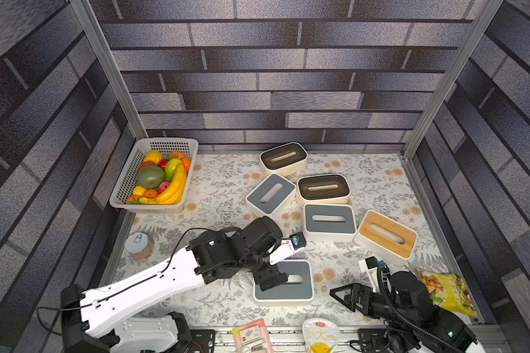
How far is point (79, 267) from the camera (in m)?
0.804
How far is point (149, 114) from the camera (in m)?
1.120
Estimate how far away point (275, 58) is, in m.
0.946
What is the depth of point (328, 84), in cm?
102.8
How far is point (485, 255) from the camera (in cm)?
82.8
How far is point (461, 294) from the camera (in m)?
0.803
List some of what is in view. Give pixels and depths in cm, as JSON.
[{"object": "yellow-green toy pear", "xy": [171, 164], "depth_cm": 107.6}, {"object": "orange toy fruit", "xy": [186, 162], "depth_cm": 111.2}, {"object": "pink blister pack", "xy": [255, 351], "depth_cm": 72.9}, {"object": "green toy mango", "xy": [150, 176], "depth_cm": 103.0}, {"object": "yellow smiley snack cup", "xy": [320, 335], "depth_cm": 68.9}, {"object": "white plastic fruit basket", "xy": [154, 176], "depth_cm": 104.1}]
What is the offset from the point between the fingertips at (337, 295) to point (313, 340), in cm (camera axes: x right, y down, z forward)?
-8.0, 8.5, -6.7
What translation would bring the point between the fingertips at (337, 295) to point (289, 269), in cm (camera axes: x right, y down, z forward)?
-12.8, -4.3, 8.4
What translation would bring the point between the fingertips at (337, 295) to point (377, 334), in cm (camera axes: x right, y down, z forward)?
11.7, 11.8, 1.7
